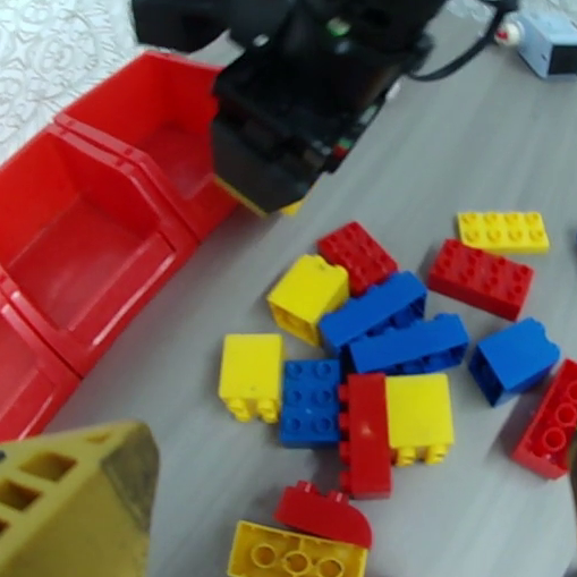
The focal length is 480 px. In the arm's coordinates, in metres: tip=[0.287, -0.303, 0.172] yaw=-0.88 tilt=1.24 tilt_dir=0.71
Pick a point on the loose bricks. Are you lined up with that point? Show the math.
Loose bricks: at (387, 334)
Going straight down, the gripper lands at: (367, 528)
Gap right in the image ≈ 0.012 m
Gap up in the image ≈ 0.106 m
Image right, in the arm's axes = (cos(yaw), sin(yaw)) = (cos(-0.88), sin(-0.88)) = (0.637, -0.771)
Image up, in the arm's axes = (-sin(yaw), cos(yaw)) = (0.771, 0.637)
Move = gap right × image right + gap up × image up = 0.012 × (0.637, -0.771) + 0.106 × (0.771, 0.637) = (0.089, 0.058) m
Target = tip + move = (0.287, -0.303) + (0.089, 0.058) = (0.376, -0.245) m
Distance to move = √(0.089² + 0.058²) = 0.106 m
Lined up (within 0.02 m)? 0.106 ≥ 0.02, so no
